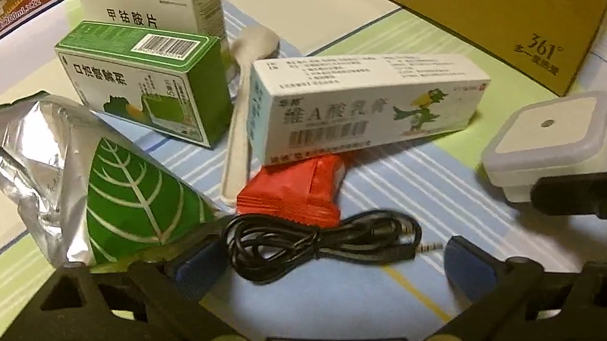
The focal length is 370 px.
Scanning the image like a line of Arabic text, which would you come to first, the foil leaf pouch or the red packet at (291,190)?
the red packet

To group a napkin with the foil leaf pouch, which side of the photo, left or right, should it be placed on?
left

